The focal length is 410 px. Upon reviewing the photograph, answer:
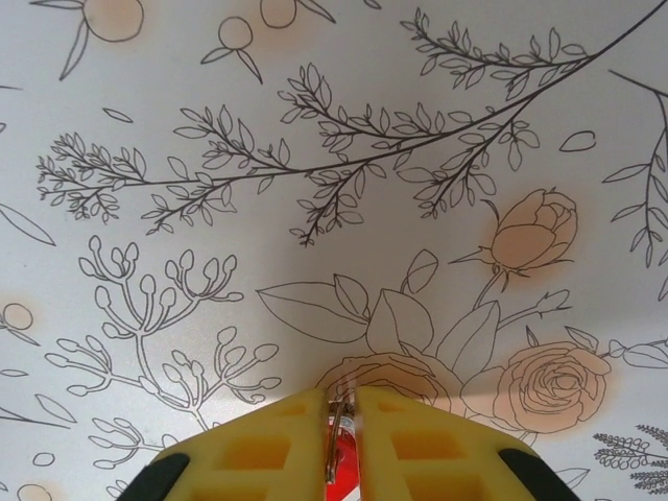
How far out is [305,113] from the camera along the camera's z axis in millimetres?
80

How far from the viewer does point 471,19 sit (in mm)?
74

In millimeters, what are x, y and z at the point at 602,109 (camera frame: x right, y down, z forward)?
(52, -27, 78)

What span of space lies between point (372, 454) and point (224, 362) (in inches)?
1.84

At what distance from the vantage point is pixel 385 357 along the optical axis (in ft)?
0.313

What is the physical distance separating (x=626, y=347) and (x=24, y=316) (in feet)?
0.461

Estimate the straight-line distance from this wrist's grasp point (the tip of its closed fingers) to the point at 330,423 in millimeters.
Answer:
10

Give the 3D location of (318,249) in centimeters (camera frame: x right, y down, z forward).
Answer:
(-0.4, 0.0, 8.8)

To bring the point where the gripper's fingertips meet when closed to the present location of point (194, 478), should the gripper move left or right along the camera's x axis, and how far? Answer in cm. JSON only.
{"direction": "left", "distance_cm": 2.1}

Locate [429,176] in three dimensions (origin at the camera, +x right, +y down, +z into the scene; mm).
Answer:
(19, -15, 83)

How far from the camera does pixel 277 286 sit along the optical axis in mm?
91

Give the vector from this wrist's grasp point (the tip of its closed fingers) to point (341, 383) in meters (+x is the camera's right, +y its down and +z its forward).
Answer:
(0.000, -0.004, 0.005)

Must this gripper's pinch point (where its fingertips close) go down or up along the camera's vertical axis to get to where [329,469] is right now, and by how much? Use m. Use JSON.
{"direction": "down", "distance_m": 0.018}

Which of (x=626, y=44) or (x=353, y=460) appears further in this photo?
(x=353, y=460)

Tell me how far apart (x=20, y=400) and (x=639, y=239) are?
0.492 ft

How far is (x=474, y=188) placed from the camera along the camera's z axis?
0.083 m

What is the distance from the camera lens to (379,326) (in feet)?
0.305

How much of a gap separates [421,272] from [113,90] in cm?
7.3

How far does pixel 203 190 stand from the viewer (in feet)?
0.277

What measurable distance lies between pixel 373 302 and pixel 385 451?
0.113ft

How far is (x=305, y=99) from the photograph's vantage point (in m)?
0.079

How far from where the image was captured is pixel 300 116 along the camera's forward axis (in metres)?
0.080

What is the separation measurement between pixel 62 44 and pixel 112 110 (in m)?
0.014

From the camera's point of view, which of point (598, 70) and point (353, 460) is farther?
point (353, 460)
